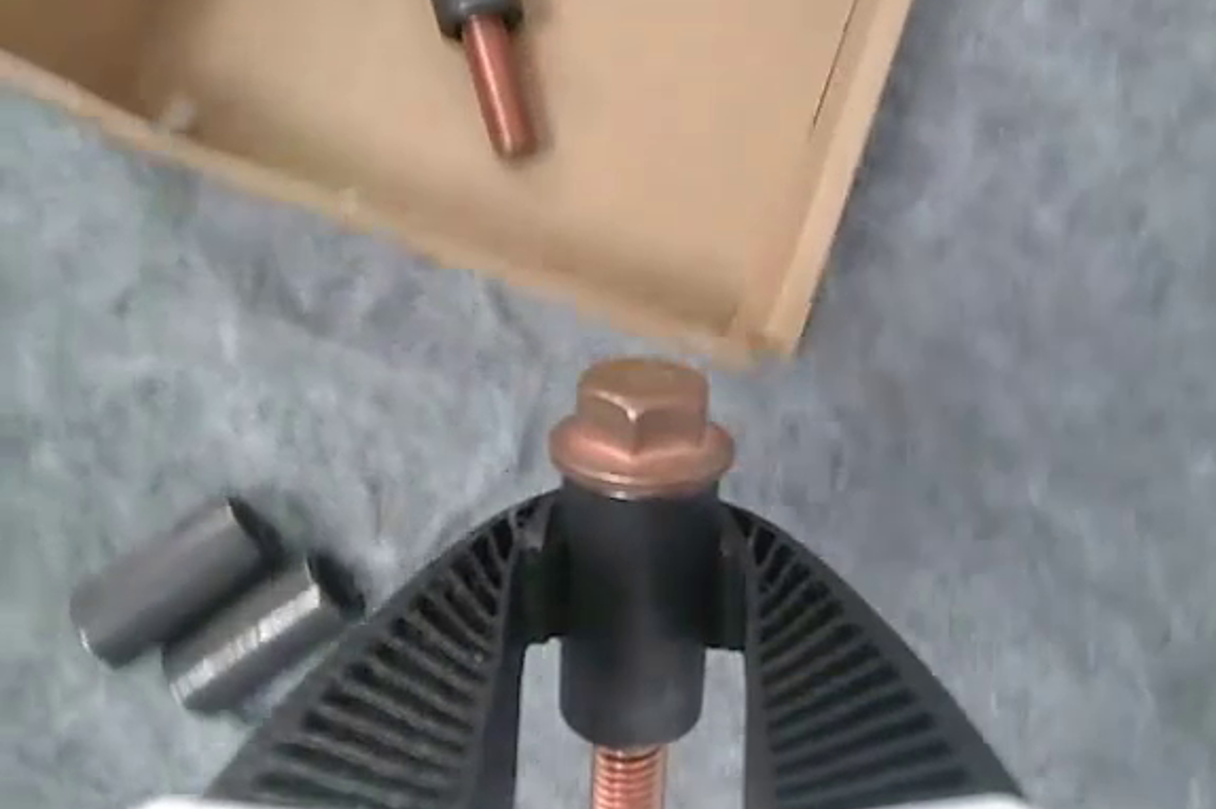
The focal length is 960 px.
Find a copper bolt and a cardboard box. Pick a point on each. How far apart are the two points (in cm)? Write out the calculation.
Copper bolt: at (488, 41), depth ~ 22.2 cm
Cardboard box: at (223, 11), depth ~ 23.6 cm
Gap in the image plane ~ 6.8 cm
Depth gap = 23.6 - 22.2 = 1.4 cm
Straight-line distance = sqrt(gap in the image plane**2 + depth gap**2) = sqrt(6.8**2 + 1.4**2) = 6.9 cm
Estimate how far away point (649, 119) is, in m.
0.239
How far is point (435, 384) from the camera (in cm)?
22.0
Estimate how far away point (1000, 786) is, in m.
0.082
